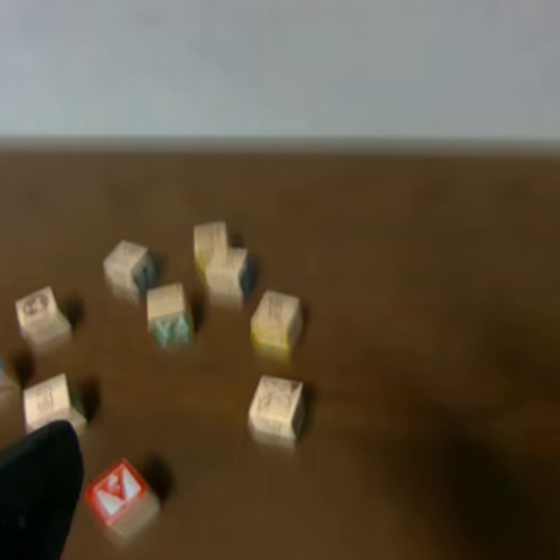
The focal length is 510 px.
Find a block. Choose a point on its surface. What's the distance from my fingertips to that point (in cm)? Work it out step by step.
Where the fingertips would meet: at (319, 463), depth ~ 9.5 cm
Block: at (171, 324), depth ~ 39.2 cm
Forward = object depth - fingertip depth = 39.2 - 9.5 = 29.7 cm
Right of the fingertips ~ -11.5 cm
Down from the fingertips ~ 0.1 cm
Straight-line distance = sqrt(forward**2 + right**2 + down**2) = sqrt(29.7**2 + (-11.5)**2 + 0.1**2) = 31.8 cm
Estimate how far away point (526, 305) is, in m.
0.409
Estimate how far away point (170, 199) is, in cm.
53.8
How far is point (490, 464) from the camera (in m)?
0.328
